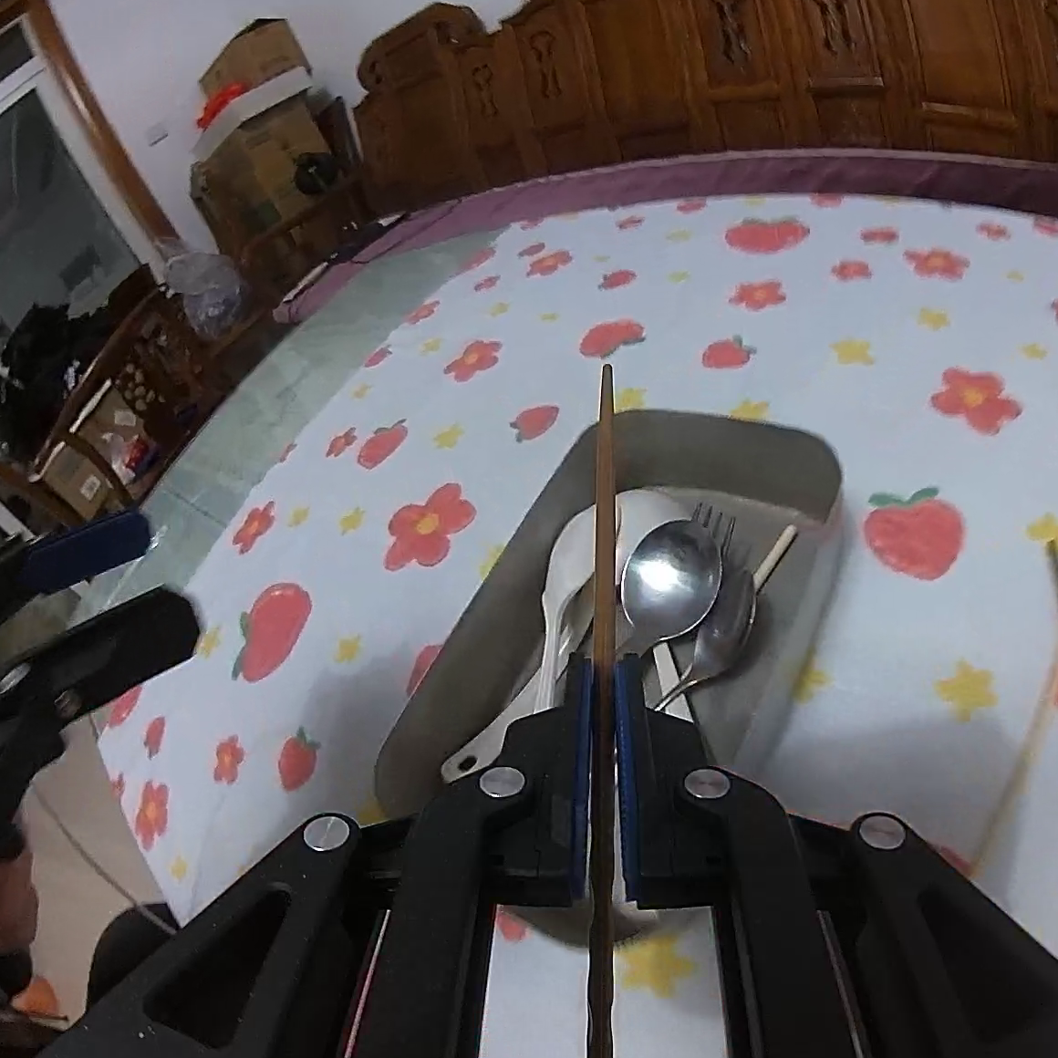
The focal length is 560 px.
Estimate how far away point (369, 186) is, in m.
1.56
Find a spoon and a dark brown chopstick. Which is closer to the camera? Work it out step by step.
Spoon: pixel (674, 571), depth: about 22.1 cm
Dark brown chopstick: pixel (603, 658), depth: about 12.4 cm
Compare the depths: 12.4 < 22.1
Closer to the camera: dark brown chopstick
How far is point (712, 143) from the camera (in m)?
1.00
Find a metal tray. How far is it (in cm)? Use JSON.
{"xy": [775, 476], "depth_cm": 24.5}
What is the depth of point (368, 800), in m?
0.24
